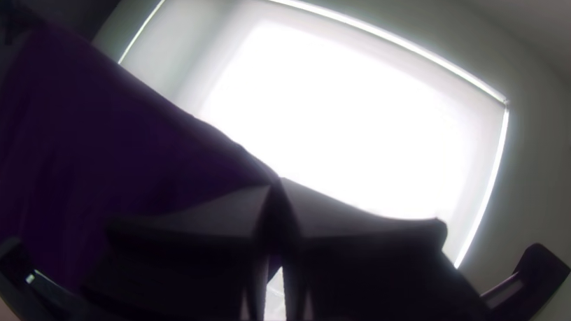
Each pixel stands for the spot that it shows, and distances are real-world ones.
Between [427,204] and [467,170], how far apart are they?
223 mm

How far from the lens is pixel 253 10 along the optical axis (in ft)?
2.925

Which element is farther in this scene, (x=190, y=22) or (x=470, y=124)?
(x=190, y=22)

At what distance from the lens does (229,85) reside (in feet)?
2.885

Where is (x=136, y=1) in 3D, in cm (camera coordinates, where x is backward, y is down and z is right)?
(-104.4, -96.3, -94.8)

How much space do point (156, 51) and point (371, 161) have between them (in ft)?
3.496

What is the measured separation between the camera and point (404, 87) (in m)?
0.804

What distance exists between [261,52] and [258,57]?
0.088ft

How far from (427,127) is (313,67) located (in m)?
0.497

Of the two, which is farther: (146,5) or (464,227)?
(146,5)

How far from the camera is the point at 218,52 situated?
2.933ft

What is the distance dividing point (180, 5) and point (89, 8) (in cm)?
93.3

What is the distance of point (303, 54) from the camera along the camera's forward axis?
0.854m

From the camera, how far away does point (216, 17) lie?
913 mm

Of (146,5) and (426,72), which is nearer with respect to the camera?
(426,72)

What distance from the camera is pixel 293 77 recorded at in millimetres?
853

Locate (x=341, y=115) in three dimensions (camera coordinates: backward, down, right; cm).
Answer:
(-82.5, -15.8, 20.0)

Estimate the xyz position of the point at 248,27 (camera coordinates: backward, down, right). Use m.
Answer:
(-0.887, -0.552, -0.154)

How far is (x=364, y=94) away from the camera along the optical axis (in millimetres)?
821

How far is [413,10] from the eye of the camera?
0.810 metres

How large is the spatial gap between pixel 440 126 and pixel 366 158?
332mm
